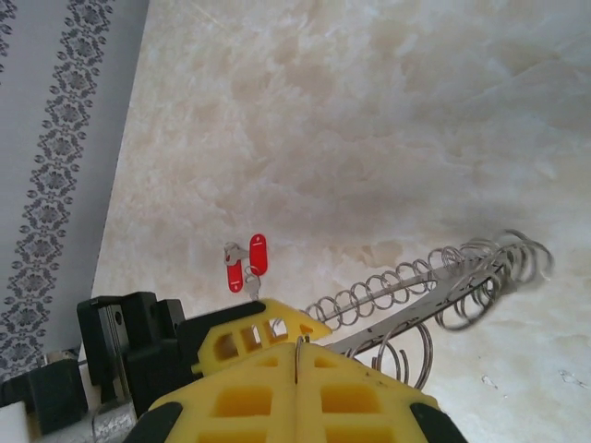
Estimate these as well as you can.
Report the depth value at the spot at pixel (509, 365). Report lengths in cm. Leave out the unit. 26.8
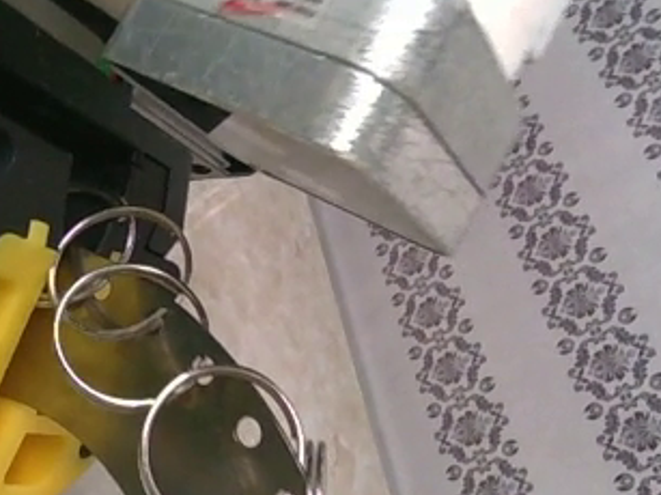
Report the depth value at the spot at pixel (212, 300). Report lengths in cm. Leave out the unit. 65.8
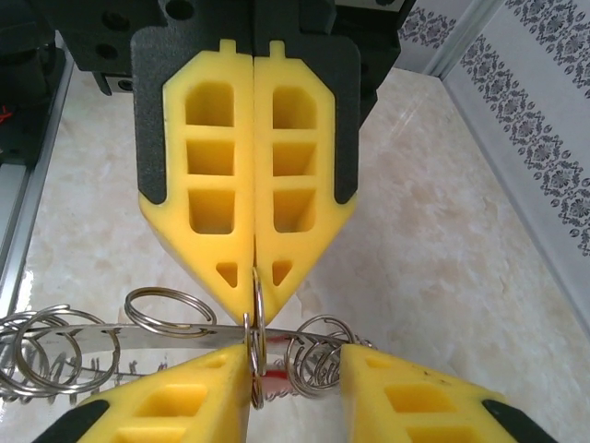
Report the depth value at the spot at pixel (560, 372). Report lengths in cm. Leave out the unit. 47.0
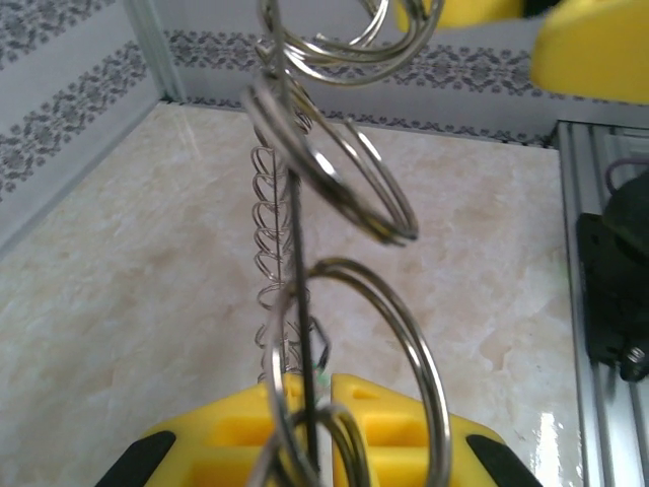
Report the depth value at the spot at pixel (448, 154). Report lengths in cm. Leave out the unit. 60.3
